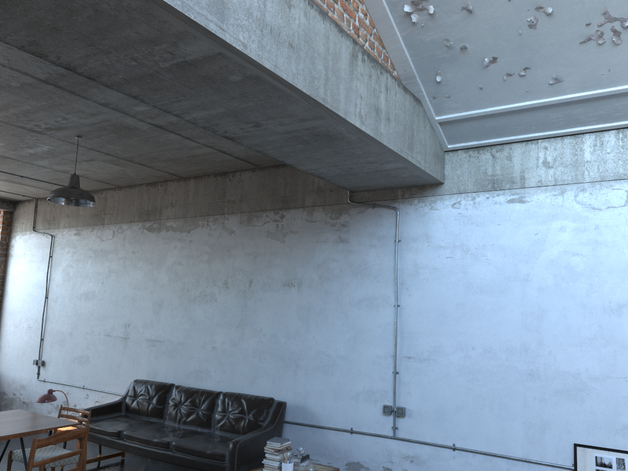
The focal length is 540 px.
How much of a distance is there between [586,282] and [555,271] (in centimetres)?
27

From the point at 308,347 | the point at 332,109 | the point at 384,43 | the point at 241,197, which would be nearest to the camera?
the point at 332,109

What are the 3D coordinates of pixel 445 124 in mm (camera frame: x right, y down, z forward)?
(1319, -1116, 5452)

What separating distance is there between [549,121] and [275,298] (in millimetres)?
3614

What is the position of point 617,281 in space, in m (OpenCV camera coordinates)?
(2.65, 0.40, 4.74)

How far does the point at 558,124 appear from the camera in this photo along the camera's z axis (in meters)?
5.08

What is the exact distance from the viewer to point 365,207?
244 inches

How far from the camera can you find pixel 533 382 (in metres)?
4.99

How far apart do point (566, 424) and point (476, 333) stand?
3.55ft

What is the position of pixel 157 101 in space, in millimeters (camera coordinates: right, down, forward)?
(-1070, -919, 3728)

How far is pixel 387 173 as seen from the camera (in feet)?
17.7

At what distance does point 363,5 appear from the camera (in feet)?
14.8

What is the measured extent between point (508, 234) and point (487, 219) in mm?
258

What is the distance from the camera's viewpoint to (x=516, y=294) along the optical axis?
5182mm

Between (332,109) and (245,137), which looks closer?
(332,109)

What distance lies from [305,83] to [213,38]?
809 mm

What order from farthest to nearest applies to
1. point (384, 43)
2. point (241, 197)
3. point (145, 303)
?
point (145, 303)
point (241, 197)
point (384, 43)

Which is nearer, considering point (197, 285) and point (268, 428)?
point (268, 428)

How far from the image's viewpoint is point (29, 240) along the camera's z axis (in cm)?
976

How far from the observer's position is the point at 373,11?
4545 millimetres

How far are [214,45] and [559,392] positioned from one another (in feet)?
13.6

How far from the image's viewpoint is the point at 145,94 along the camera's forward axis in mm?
3608

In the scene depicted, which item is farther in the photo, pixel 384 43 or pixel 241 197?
pixel 241 197
